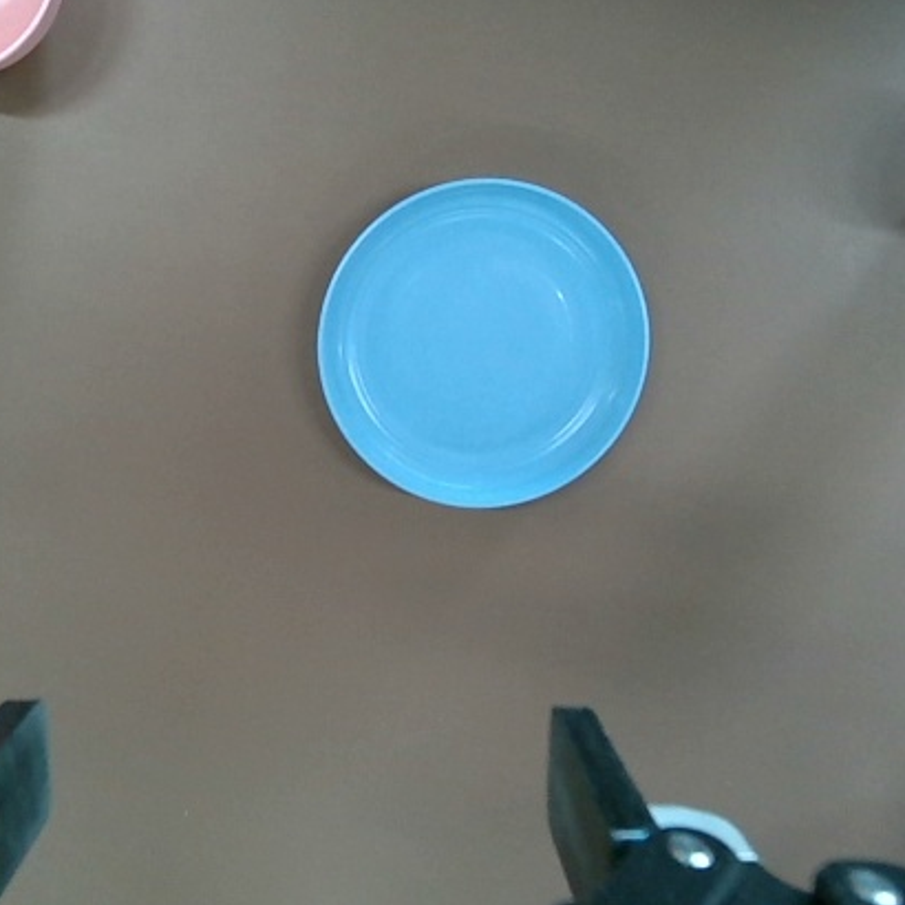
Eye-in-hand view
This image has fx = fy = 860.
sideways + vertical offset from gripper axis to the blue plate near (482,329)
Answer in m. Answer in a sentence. To center the blue plate near (482,329) on the tool axis, the gripper moves 0.088 m right and 0.070 m up.
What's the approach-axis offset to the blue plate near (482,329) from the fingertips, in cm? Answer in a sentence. In the pointing direction, the distance still to close between the jaws and the blue plate near (482,329) is 37.7 cm.
